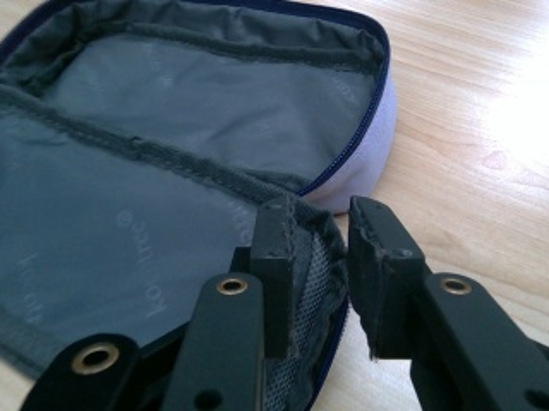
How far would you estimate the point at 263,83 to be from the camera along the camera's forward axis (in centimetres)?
22.3

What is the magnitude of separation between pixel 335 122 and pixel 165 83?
4.51 inches

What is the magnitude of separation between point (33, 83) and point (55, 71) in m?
0.017

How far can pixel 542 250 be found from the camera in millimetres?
166

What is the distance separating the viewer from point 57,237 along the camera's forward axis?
169 millimetres

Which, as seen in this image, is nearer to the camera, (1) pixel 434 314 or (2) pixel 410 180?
(1) pixel 434 314

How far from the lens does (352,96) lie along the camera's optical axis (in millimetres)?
202

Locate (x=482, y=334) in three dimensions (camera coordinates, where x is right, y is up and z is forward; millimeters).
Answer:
(32, -20, 56)

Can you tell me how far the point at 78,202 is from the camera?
17.6 centimetres

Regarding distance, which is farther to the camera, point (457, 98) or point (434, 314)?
point (457, 98)

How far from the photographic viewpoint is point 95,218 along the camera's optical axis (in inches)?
6.71

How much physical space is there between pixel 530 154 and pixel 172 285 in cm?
19.4

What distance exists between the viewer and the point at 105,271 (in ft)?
0.506

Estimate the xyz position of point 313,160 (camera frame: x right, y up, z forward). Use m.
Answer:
(0.019, 0.022, 0.182)

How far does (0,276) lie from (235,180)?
0.348 feet

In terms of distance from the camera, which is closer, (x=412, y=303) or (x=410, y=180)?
(x=412, y=303)

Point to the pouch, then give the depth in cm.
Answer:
[141, 172], 17.8 cm

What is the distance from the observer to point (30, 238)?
0.558 ft
